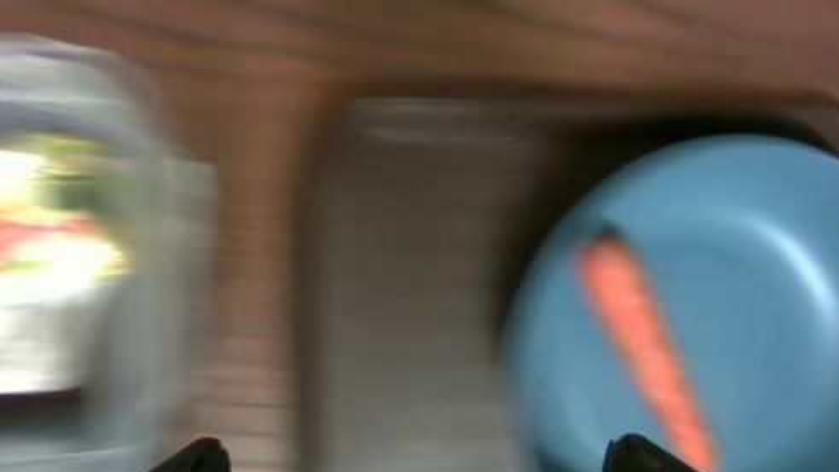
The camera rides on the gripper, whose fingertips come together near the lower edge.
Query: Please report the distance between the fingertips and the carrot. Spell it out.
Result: eighteen centimetres
